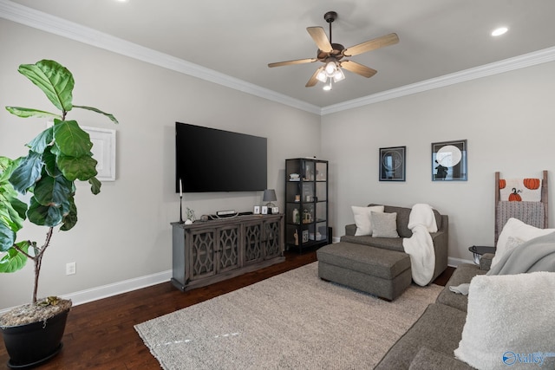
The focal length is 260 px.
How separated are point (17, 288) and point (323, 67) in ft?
11.5

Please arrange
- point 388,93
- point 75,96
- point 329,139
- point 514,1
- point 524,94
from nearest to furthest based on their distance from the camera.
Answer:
point 514,1 → point 75,96 → point 524,94 → point 388,93 → point 329,139

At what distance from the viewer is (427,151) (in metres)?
4.02

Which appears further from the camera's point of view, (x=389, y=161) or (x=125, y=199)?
(x=389, y=161)

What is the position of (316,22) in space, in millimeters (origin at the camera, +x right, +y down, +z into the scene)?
(385, -1581, 2506)

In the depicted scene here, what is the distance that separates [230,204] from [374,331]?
248 cm

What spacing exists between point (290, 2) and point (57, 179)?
7.46 ft

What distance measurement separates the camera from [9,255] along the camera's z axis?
73.2 inches

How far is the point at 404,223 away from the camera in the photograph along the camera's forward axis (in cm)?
370

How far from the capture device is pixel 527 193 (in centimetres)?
316

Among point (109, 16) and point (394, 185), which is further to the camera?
point (394, 185)

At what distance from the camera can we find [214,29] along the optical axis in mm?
2625

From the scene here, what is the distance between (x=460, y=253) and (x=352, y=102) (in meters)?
3.04

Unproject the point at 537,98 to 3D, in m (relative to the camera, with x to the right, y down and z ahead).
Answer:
(3.19, -1.07, 3.16)

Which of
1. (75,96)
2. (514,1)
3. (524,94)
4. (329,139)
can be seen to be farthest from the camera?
(329,139)

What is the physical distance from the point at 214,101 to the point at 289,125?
5.09 feet

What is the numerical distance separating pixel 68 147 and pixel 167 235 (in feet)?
6.12

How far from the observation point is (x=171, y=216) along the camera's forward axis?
10.7ft

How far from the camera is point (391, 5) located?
2248 millimetres

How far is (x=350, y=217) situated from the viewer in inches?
193

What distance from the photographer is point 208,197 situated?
3598 mm

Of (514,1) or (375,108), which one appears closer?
(514,1)

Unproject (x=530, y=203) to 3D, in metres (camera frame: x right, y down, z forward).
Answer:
(3.05, 0.22, 3.10)
